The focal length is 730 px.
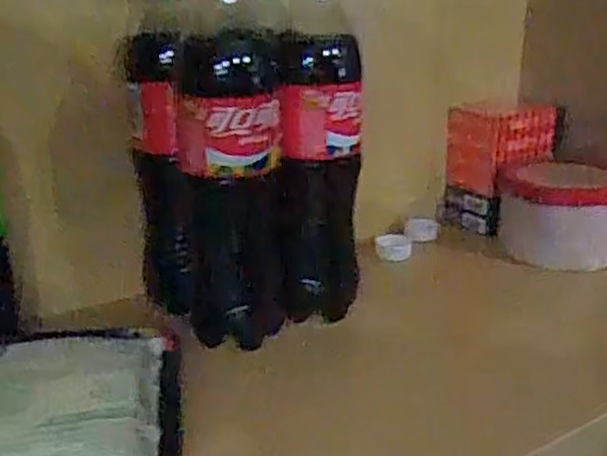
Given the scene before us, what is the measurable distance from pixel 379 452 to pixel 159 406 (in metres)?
0.197

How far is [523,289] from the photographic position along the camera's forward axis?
1.814 feet

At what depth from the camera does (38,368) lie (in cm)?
38.4

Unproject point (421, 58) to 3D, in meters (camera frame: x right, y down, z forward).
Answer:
(0.118, -0.169, 0.729)

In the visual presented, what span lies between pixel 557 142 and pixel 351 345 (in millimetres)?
293

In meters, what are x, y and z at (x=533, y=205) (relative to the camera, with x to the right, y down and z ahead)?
(0.179, -0.017, 0.562)

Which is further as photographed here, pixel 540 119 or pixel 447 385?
pixel 540 119

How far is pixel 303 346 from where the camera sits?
0.504 meters

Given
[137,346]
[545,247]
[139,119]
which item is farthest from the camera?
[545,247]

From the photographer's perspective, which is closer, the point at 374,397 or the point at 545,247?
the point at 374,397

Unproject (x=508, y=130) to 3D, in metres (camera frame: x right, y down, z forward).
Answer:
(0.176, -0.084, 0.625)

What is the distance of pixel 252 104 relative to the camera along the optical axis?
1.356 feet

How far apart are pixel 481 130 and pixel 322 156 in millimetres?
226

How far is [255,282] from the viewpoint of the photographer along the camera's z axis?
1.558ft

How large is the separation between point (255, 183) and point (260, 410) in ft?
0.526

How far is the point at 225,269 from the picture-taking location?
468mm

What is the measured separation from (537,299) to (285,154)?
24.1 cm

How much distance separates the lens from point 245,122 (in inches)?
16.24

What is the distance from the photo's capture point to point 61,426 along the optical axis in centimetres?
34.2

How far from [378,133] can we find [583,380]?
1.027 ft

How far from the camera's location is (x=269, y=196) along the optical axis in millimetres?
444

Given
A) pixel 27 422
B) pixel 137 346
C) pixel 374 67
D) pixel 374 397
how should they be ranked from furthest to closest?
1. pixel 374 67
2. pixel 374 397
3. pixel 137 346
4. pixel 27 422
